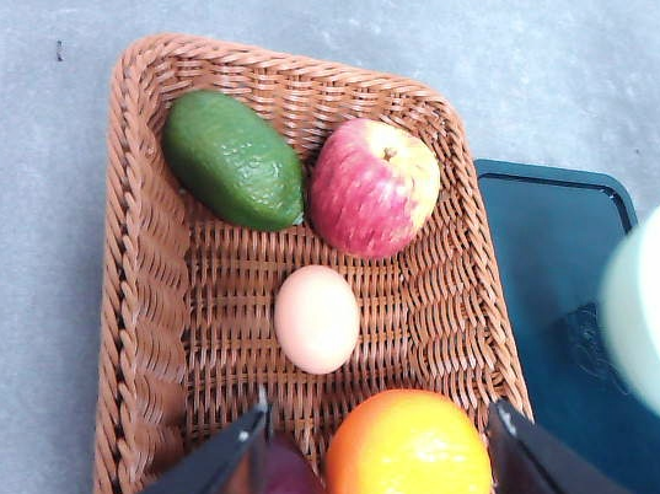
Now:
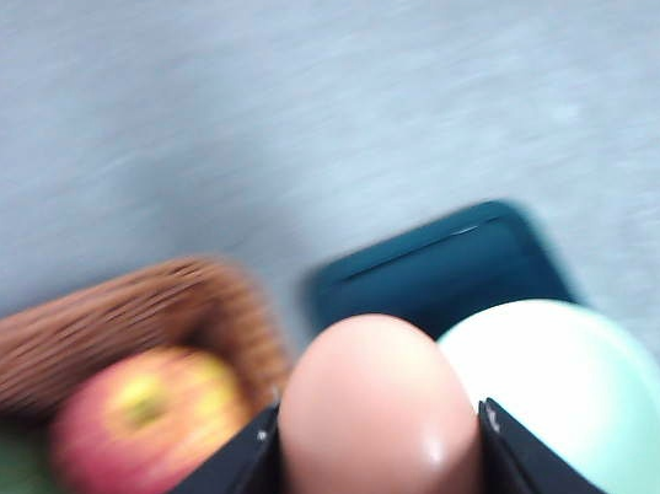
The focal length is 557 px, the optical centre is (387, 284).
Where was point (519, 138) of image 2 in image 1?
[633, 147]
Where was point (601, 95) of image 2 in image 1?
out of view
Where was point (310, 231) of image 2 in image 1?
[474, 133]
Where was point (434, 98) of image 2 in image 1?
[581, 93]
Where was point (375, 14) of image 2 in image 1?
[554, 19]
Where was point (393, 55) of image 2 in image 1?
[560, 51]
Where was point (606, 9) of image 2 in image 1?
out of view
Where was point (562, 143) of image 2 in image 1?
out of view
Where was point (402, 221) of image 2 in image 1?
[539, 160]
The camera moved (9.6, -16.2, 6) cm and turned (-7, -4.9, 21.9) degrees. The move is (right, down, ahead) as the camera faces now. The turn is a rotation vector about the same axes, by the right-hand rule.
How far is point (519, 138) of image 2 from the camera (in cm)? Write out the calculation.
In image 1: (633, 147)
Lens distortion: small
Corrected for the turn = (633, 147) rotated by (7, 4.9, -21.9) degrees = (615, -34)
Parallax in y = -34 − 138 = -172 px
Pixels from centre = -34 − 284 = -318 px
Depth = (focal length × move down − pixels from centre × move ahead) / parallax = (557 × (-16.2) − (-318) × 6) / (-172) = (-9023.4 − (-1908)) / (-172) = -7115.4 / (-172) = 41.4 cm
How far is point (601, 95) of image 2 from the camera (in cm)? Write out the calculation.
In image 1: out of view, so can't triangulate
Depth by eye ≈ 44.9 cm
